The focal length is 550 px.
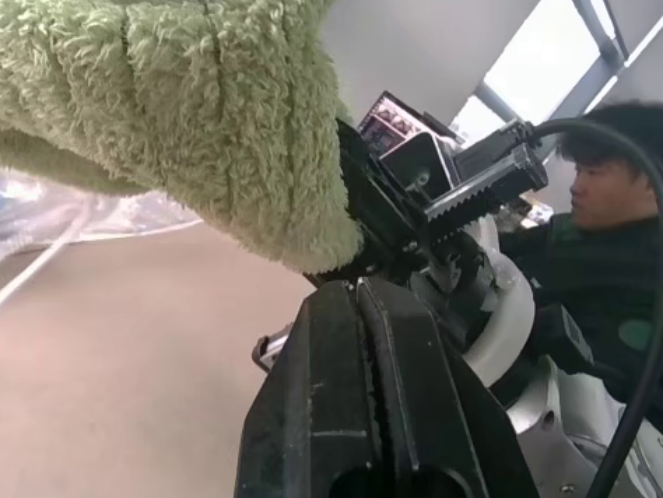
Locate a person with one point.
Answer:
(620, 231)

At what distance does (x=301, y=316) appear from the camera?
0.08 m

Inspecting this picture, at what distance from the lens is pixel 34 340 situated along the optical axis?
0.26 meters

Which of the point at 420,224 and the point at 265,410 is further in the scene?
the point at 420,224

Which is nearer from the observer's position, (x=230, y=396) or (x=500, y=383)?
(x=500, y=383)

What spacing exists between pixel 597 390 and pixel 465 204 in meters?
0.11

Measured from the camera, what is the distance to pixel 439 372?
2.59 inches

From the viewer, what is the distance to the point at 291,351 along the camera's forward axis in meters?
0.07

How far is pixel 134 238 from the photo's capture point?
1.267 feet

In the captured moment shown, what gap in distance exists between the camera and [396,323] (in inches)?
2.86

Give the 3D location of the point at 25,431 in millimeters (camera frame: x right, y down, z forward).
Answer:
(-125, 75, 215)

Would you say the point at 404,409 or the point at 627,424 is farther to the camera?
the point at 627,424

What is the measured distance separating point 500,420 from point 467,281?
14.1cm

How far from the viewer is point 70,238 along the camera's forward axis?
33.8 centimetres

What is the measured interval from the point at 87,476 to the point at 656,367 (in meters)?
0.22

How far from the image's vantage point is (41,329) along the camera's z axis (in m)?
0.27

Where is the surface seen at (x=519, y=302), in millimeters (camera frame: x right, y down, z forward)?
(71, 21, 212)

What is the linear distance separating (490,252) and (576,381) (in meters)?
0.07
